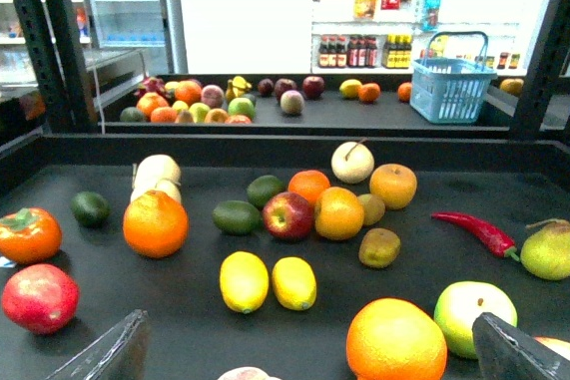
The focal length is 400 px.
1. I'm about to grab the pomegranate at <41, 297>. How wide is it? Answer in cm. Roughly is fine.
It measures about 8 centimetres.
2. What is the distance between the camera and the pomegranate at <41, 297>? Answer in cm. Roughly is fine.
45 centimetres.
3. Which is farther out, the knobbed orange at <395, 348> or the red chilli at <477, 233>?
I'd go with the red chilli.
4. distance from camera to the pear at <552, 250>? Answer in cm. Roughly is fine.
About 57 centimetres from the camera.
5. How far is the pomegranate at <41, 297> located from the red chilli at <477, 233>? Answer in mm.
It comes to 663 millimetres.
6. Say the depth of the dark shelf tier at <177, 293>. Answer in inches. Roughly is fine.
I'd estimate 22 inches.
